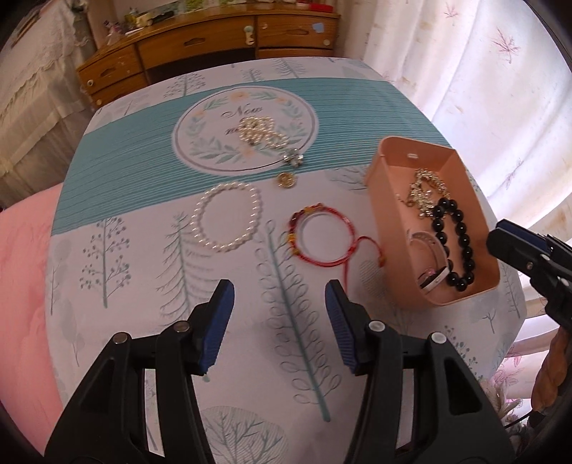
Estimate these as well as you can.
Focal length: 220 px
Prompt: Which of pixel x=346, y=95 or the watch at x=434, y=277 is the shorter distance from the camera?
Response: Should be the watch at x=434, y=277.

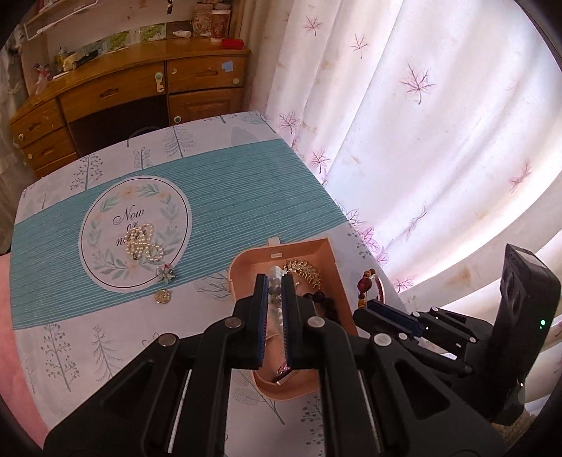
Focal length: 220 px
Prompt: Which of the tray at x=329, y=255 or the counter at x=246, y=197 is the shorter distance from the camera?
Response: Should be the tray.

